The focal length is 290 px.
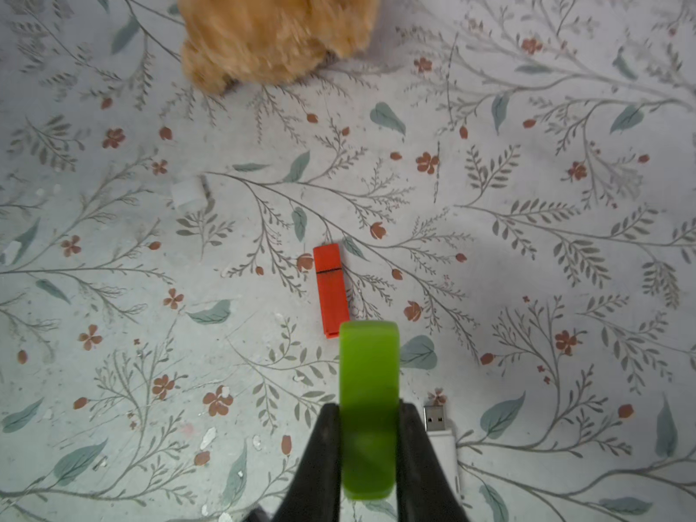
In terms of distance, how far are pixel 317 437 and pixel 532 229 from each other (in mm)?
190

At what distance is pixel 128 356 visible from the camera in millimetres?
197

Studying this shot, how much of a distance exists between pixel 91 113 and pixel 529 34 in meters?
0.359

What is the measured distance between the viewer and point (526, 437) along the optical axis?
0.549ft

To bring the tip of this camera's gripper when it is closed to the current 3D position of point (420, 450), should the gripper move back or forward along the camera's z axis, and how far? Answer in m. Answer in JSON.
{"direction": "back", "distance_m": 0.023}

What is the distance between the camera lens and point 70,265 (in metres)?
0.214

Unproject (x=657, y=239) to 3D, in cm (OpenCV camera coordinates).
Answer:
(21.4, -1.4, 18.6)

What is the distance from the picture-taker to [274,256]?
0.204 meters

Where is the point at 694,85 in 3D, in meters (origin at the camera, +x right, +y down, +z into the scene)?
(0.276, -0.130, 0.209)

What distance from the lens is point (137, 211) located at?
22.0 centimetres

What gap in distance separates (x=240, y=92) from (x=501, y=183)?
0.212 m

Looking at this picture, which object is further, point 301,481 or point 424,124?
point 424,124

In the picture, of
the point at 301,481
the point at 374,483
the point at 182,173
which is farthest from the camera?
the point at 182,173

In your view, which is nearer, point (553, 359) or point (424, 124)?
point (553, 359)

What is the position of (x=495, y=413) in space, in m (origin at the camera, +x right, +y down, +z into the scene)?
(0.089, 0.085, 0.171)

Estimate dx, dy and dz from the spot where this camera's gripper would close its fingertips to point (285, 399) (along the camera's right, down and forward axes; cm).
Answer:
(-4.5, 3.0, 8.8)

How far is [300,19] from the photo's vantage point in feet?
0.555

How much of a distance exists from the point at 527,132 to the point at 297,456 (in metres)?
0.261

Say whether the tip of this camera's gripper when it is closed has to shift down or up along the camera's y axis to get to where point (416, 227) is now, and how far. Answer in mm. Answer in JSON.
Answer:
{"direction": "up", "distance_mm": 71}

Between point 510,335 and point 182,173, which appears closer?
point 510,335

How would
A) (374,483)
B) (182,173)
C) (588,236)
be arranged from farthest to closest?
(182,173) > (588,236) > (374,483)

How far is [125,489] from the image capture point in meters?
0.180

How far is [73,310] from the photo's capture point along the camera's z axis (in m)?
0.206

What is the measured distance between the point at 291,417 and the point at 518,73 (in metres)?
0.289

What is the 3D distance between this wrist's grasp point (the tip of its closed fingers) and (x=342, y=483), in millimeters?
17

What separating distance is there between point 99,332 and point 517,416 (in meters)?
0.268

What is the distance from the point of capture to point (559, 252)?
0.621 ft
